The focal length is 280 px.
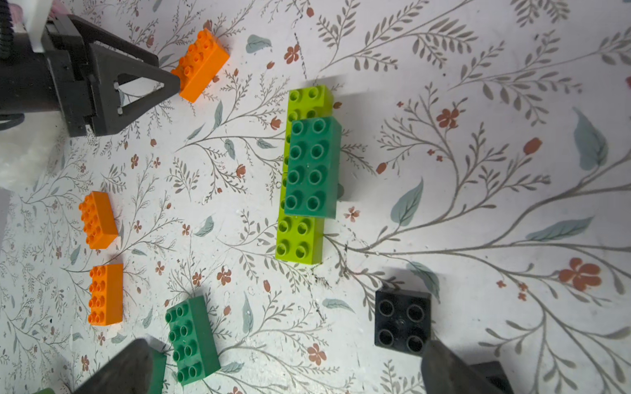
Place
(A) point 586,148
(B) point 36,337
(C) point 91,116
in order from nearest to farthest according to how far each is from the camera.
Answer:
(A) point 586,148 → (C) point 91,116 → (B) point 36,337

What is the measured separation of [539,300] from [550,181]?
63 millimetres

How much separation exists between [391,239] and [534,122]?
10.5 cm

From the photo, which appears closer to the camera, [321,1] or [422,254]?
[422,254]

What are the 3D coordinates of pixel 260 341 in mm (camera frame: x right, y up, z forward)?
(-48, -116, 232)

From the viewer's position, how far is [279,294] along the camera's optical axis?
0.758 ft

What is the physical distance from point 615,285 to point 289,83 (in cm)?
24.4

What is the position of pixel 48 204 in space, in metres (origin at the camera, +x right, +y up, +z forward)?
(-0.448, -0.012, 0.418)

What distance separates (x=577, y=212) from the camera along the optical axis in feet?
0.544

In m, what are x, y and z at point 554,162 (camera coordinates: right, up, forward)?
(0.135, 0.018, 0.173)

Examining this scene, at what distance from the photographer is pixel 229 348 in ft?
0.801

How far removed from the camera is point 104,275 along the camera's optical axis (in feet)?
0.987

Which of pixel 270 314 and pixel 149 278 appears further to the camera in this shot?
pixel 149 278

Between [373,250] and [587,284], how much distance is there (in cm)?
11.0

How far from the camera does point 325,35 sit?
9.59 inches

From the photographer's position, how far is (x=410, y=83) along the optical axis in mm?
210

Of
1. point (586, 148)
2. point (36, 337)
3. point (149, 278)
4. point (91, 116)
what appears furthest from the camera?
point (36, 337)

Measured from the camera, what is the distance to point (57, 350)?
1.170 feet

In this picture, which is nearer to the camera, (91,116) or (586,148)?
(586,148)

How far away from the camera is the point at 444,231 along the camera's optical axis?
0.189 metres

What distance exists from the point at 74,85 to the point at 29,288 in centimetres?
42.1

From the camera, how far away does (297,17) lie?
0.258m

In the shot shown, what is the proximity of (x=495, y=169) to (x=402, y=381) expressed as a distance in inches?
5.51
